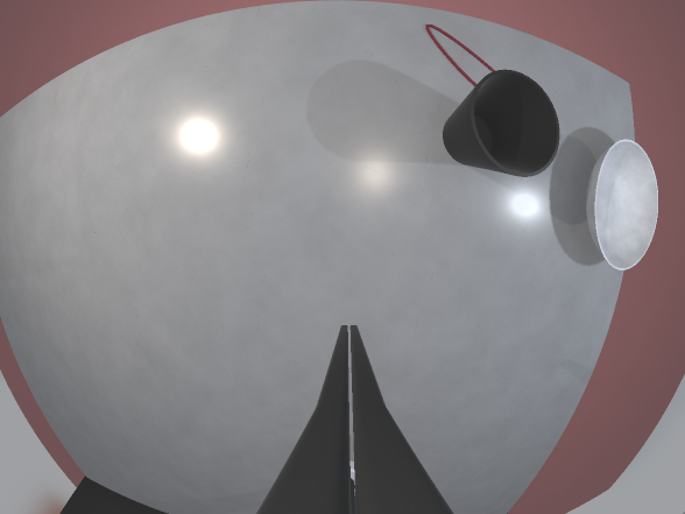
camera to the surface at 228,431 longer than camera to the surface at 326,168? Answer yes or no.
Yes.
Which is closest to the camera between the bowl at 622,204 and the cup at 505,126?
The cup.
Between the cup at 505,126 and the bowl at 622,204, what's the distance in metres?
0.264 m.
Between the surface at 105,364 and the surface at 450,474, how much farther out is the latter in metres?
0.059 m.
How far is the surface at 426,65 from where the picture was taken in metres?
0.257 m.
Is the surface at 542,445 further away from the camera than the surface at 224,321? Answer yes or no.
Yes.
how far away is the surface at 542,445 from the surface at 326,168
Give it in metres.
0.657 m.
